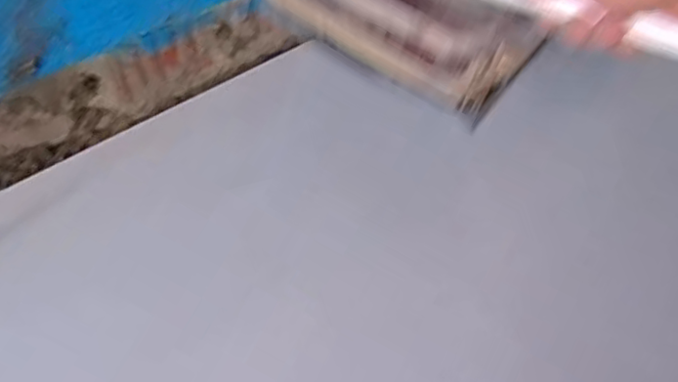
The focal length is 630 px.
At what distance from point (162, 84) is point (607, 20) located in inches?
18.11

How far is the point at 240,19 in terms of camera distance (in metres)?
0.690

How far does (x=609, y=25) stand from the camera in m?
0.433

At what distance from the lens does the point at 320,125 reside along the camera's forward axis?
0.766m

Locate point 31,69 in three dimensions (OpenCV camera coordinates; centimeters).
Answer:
(-26.3, -10.5, 55.3)

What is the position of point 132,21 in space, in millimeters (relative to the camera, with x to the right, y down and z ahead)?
(-191, -158, 589)

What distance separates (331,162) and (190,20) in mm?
244

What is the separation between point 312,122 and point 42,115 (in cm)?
28.5

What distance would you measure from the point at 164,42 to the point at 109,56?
0.184 ft

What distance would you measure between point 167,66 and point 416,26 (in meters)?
0.304

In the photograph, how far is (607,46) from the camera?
1.463 feet

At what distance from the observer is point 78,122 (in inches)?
26.53

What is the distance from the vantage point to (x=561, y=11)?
449mm

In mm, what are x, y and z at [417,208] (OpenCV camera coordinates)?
(101, 21, 803)

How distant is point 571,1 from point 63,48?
426 millimetres

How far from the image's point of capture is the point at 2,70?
536 mm

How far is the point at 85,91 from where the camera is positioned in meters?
0.652

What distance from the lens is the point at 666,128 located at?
76.3 cm
